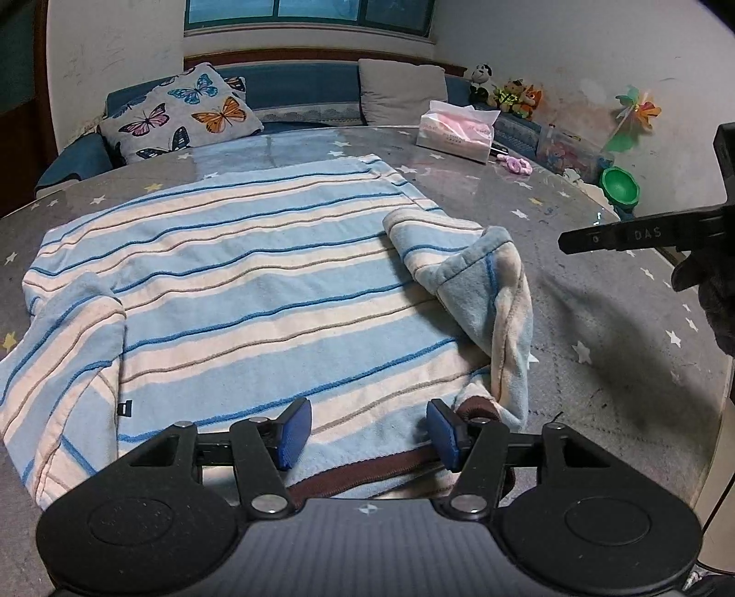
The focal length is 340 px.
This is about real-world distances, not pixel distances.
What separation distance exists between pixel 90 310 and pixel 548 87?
2.427 m

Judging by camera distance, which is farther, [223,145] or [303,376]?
[223,145]

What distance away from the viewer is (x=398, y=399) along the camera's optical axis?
0.177 meters

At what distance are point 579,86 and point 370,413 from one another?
89.47 inches

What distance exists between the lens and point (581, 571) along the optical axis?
0.118 feet

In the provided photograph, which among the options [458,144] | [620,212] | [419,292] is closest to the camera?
[419,292]

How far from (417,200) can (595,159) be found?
171.3cm

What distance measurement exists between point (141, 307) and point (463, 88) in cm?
242.7

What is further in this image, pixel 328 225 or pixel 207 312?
pixel 328 225

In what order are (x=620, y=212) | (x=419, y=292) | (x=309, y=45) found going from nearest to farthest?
1. (x=419, y=292)
2. (x=620, y=212)
3. (x=309, y=45)

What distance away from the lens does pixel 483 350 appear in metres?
0.194

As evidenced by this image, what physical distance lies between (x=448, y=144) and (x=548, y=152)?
154.8 cm

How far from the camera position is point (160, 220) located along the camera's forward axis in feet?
0.889

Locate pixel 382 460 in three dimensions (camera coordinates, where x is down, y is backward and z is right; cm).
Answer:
(6.5, -15.1, 0.6)

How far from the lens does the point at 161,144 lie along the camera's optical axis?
1.003 meters

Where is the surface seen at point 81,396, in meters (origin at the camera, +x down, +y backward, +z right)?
(0.037, -0.123, -0.145)

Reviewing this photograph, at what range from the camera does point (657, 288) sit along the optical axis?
32.0 centimetres

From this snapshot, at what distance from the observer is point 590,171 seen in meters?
1.413

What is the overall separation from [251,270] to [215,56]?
196.4 centimetres

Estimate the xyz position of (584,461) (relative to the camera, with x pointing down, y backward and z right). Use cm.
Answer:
(3.6, -7.1, 5.6)

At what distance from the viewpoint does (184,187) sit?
1.042 feet

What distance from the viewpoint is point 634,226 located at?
154 millimetres

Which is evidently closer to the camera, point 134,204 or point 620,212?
point 134,204
